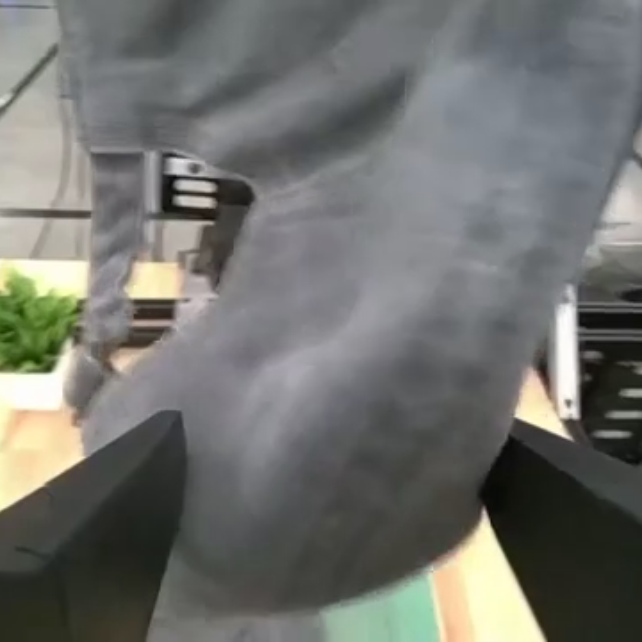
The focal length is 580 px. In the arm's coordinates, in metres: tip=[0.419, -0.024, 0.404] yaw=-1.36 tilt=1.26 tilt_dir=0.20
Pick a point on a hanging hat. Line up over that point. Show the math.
Hanging hat: at (370, 284)
Spot straight below the gripper: (320, 427)
Gap right in the picture ≈ 0.005 m
Gap up in the picture ≈ 0.001 m
Picture right, in the arm's axes = (cos(yaw), sin(yaw)) = (cos(-1.36), sin(-1.36)) = (0.209, -0.978)
Picture up, in the arm's axes = (-sin(yaw), cos(yaw)) = (0.978, 0.209)
Move = gap right * picture right + gap up * picture up = 0.005 * (0.209, -0.978) + 0.001 * (0.978, 0.209) = (0.002, -0.005) m
New position = tip + move = (0.419, -0.024) + (0.002, -0.005) = (0.421, -0.029) m
Length of the move = sqrt(0.002^2 + (-0.005)^2) = 0.005 m
Lined up before the move (within 0.02 m)? 0.005 < 0.02, so yes
